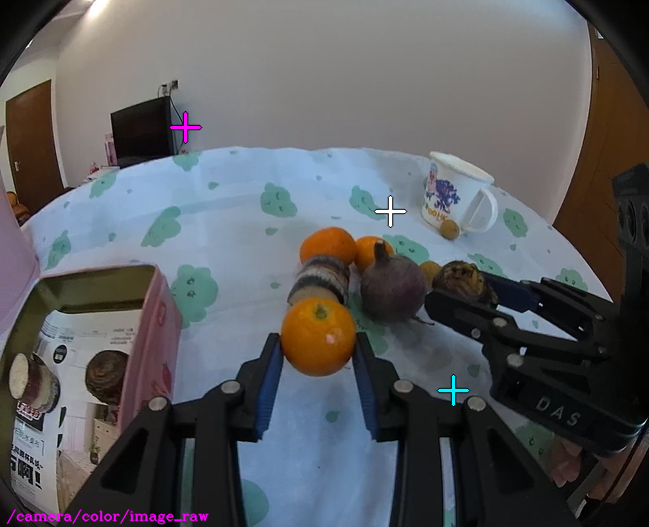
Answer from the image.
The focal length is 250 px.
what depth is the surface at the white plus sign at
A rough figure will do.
33 cm
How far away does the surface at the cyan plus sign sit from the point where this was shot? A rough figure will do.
14 cm
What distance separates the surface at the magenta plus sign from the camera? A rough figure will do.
126 cm
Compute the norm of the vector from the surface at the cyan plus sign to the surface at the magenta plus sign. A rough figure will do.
183 cm
